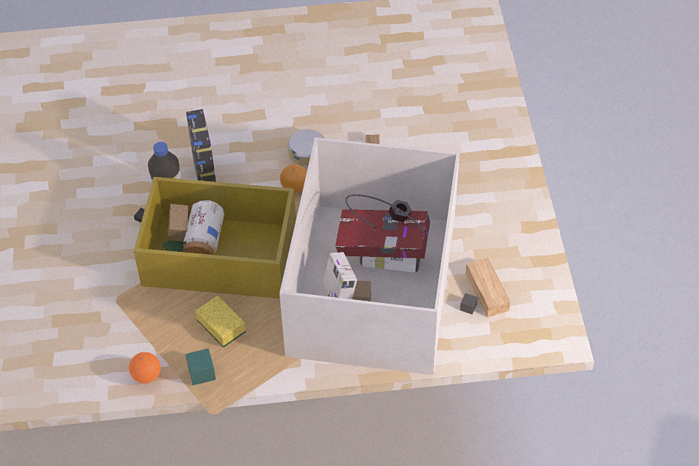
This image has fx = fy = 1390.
**how far apart the jar near (204, 228) and the box near (201, 145)
Tell me briefly.**
Somewhere around 18 cm.

**What's the distance to the spot at pixel (376, 298) from the camera position? Tell me briefly.**
It's roughly 288 cm from the lens.

**How far does the camera sit from the jar near (204, 228)? Tell me briefly.**
Its depth is about 287 cm.

**Give me the depth of the spot at pixel (262, 248). Tell me briefly.**
Around 296 cm.

**From the camera, how far is the spot at pixel (297, 146)? Tell me briefly.**
It's roughly 310 cm from the lens.

